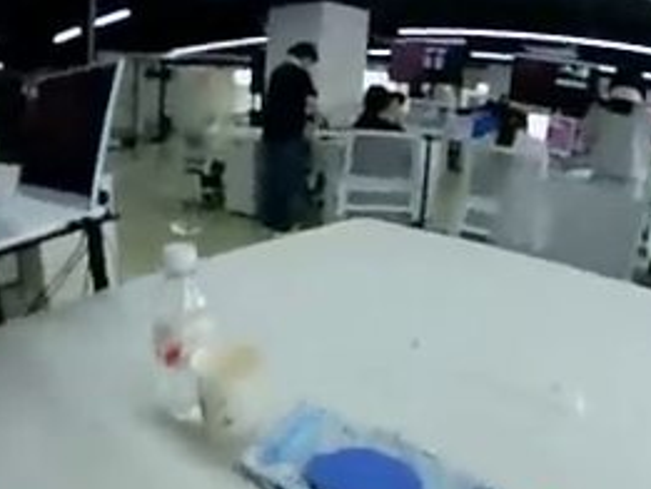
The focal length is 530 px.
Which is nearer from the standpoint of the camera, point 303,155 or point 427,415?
point 427,415

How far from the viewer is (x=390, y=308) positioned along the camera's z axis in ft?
2.679

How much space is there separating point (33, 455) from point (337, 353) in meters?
0.394

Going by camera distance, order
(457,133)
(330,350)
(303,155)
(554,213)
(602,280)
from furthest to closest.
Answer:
(303,155) → (457,133) → (554,213) → (602,280) → (330,350)

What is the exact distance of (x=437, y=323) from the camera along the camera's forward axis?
2.531ft

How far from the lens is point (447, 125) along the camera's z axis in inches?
148.43

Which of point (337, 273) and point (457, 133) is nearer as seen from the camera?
point (337, 273)

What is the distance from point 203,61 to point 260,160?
264.0 cm

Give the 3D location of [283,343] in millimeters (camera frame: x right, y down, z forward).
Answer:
(-57, 131, 692)

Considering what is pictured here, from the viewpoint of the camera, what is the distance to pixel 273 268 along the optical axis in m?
0.999

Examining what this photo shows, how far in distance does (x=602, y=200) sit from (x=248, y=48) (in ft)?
17.908

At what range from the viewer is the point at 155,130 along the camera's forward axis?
584.5 centimetres

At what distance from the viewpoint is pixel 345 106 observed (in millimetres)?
6100

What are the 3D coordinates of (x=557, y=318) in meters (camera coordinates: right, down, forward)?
(0.385, 0.114, 0.804)

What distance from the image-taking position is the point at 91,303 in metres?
0.810

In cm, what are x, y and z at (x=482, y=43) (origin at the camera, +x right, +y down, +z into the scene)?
(175.8, -237.2, 555.7)

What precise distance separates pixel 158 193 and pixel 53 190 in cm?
491.2

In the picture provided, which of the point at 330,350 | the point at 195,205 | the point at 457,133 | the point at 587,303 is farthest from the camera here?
the point at 195,205

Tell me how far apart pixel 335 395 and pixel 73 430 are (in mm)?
292

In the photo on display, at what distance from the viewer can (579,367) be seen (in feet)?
2.089

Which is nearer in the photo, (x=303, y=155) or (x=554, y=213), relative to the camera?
(x=554, y=213)

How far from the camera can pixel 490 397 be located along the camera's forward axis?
565 mm

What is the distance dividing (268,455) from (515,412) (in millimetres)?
282
